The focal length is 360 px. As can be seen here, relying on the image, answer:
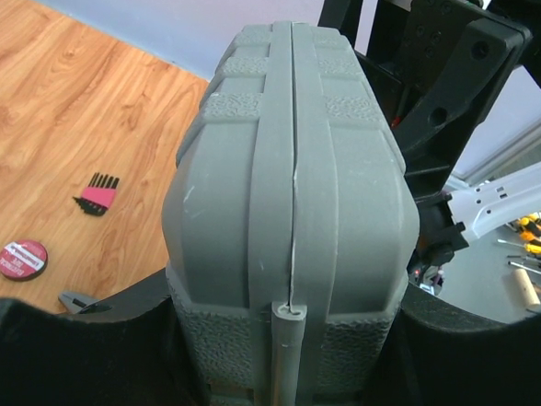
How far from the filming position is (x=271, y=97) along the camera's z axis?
0.088m

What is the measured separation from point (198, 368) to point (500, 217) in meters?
0.533

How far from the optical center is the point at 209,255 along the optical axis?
2.59 inches

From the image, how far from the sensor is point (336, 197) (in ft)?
0.218

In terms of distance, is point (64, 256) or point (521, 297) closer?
point (64, 256)

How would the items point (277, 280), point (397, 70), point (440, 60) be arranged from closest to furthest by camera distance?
point (277, 280)
point (440, 60)
point (397, 70)

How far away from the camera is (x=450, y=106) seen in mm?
165

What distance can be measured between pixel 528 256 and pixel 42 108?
95.7cm

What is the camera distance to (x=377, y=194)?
0.069 meters

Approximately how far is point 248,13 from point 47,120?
0.366 m

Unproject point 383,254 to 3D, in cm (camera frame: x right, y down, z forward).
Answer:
(2.1, 0.9, 6.5)

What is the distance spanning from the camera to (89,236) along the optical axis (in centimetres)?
43.0

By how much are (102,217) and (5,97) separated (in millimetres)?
216

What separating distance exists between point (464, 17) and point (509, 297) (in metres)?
0.689

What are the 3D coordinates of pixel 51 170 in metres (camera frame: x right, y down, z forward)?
(-0.271, -0.040, 0.454)

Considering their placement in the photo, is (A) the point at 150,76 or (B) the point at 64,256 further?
(A) the point at 150,76

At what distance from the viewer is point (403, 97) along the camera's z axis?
205 millimetres

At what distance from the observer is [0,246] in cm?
38.8

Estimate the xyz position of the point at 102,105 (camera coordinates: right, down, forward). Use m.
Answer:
(-0.249, -0.145, 0.538)

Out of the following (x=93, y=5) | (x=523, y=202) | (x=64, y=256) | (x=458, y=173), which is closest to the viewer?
(x=64, y=256)

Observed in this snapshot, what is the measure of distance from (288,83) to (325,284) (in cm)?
5.4

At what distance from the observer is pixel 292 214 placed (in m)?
0.065

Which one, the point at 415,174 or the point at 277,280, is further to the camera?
the point at 415,174
